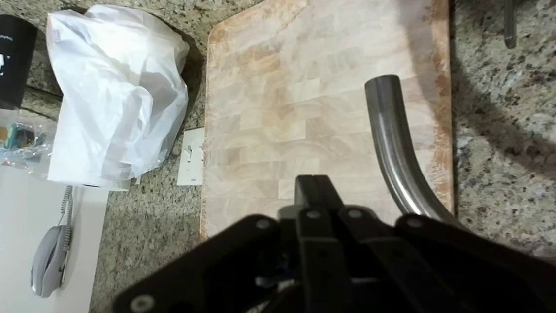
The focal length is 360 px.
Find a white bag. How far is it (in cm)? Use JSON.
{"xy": [118, 52], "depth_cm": 59.5}
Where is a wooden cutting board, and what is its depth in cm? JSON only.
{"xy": [298, 51], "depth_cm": 48.1}
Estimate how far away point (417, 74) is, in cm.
36.7
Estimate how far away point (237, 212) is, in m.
0.53
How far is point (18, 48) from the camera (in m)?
0.67
